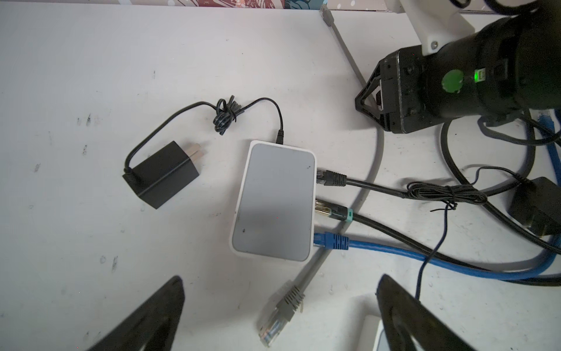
Could you estimate how far the grey plug seen at <280, 313> is from the fingertips of the gripper?
=> 8.1 centimetres, roughly.
I need to know whether the switch seen at <273, 200> is less than 19 centimetres from the hand's fingertips.
=> Yes.
